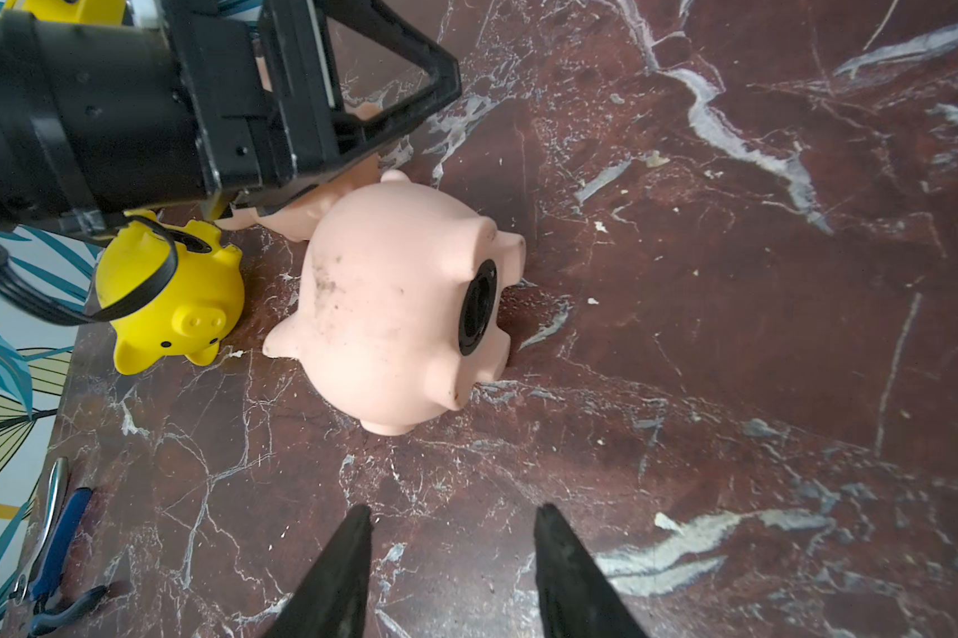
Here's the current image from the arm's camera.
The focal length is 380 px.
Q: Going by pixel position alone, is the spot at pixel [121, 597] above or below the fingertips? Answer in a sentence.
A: In the image, the spot at pixel [121, 597] is below the fingertips.
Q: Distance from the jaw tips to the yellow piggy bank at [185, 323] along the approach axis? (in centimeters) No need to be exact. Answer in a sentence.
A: The remaining forward travel before the fingers are even with the yellow piggy bank at [185, 323] is 20 centimeters.
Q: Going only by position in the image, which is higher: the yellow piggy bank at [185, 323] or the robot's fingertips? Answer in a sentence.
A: The yellow piggy bank at [185, 323] is higher in the image.
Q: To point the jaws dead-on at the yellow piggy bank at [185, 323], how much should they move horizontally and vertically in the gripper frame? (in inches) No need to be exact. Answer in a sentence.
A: In the gripper frame, pointing the fingers straight at the yellow piggy bank at [185, 323] calls for a shift of 8 inches to the left and 2 inches down.
